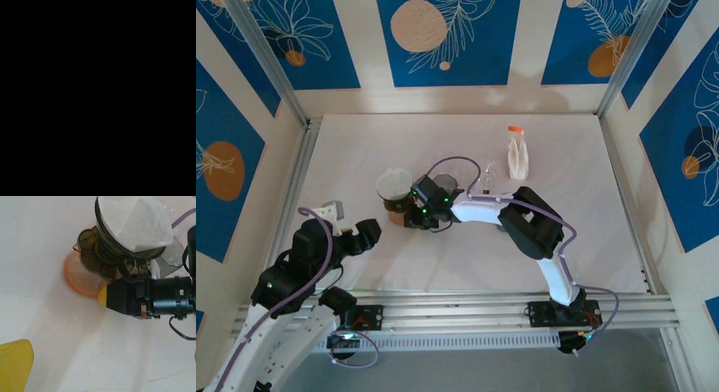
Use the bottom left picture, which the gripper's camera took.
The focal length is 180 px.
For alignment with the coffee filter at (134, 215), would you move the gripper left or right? right
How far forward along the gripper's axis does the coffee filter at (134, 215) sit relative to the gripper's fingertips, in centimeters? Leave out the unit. 14.6
